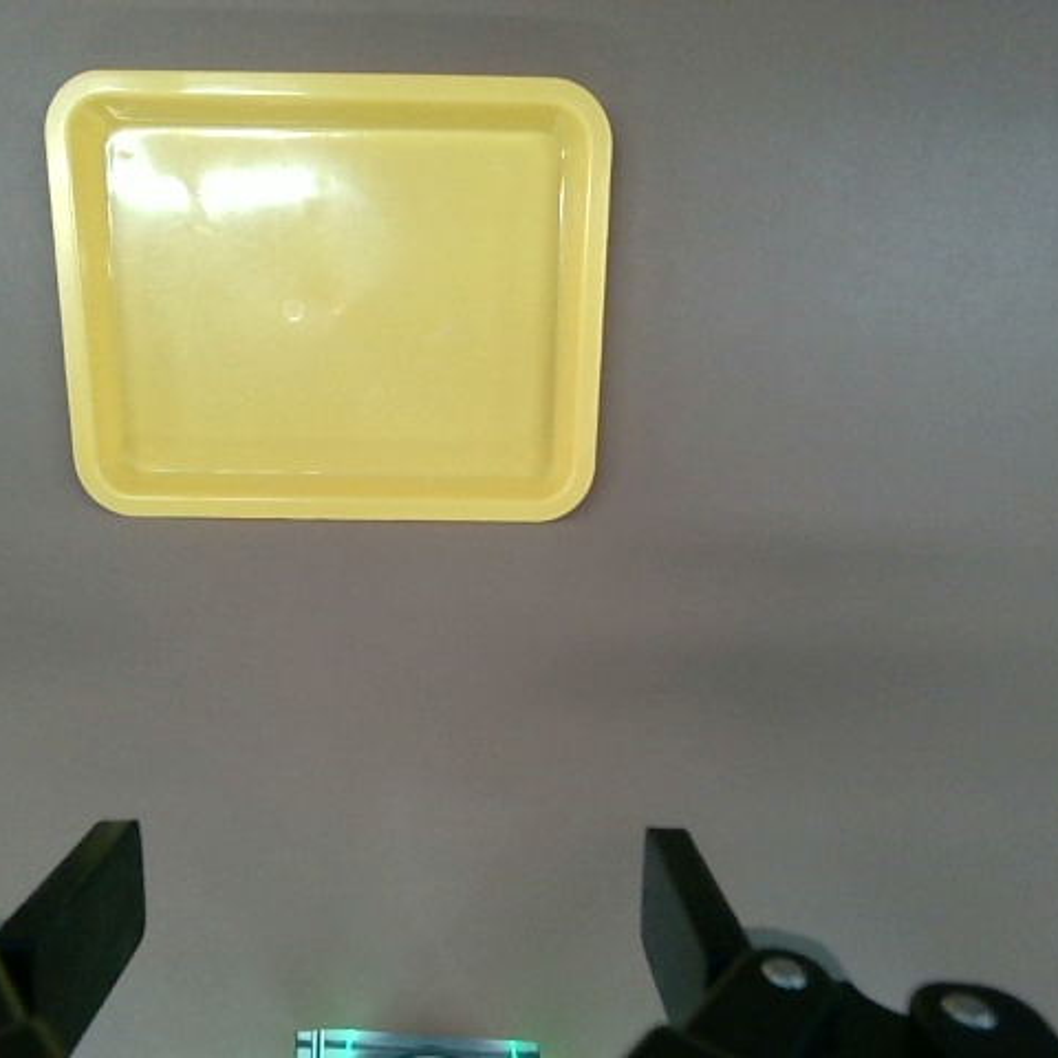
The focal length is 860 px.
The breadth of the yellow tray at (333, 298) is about 33.7 cm.
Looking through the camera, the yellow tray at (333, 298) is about 55.0 cm away.
